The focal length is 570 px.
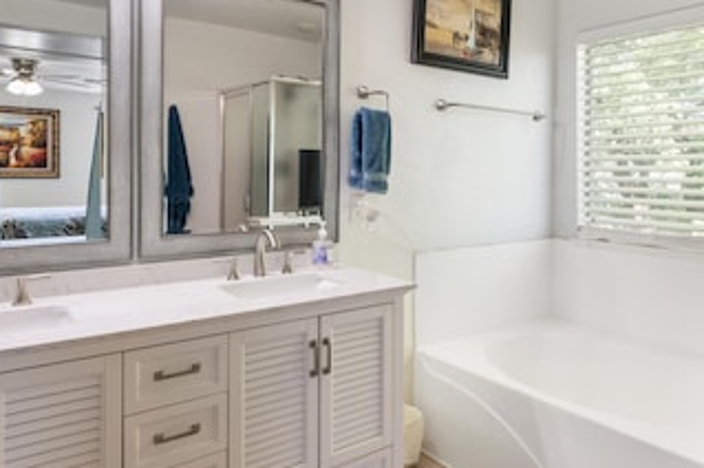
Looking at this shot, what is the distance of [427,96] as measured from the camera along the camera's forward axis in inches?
111

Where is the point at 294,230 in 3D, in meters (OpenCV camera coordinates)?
(-0.22, -0.03, 2.51)

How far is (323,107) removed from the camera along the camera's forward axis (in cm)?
251

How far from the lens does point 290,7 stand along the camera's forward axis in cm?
239

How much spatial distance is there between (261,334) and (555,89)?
243 centimetres

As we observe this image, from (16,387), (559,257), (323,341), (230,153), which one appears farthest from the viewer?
(559,257)

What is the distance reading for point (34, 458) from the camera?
161 centimetres

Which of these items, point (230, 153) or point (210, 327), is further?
point (230, 153)

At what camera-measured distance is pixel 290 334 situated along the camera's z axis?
1.90 metres

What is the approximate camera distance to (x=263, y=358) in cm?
187

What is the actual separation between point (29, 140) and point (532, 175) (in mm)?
2464

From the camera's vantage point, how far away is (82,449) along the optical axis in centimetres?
165

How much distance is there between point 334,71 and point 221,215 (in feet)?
2.55

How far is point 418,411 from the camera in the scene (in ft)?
9.05

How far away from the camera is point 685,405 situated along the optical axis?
95.8 inches

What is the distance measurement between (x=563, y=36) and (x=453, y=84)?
3.00 feet

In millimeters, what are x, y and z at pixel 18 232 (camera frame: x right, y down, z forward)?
(-1009, -20, 2019)

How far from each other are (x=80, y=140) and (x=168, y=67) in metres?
0.39

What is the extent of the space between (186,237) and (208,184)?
8.4 inches

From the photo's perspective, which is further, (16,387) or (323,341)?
(323,341)

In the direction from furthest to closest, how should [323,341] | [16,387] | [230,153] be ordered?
[230,153] > [323,341] > [16,387]

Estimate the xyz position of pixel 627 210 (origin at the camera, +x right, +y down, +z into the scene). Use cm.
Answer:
(155, -13, 295)

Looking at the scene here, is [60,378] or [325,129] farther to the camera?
[325,129]
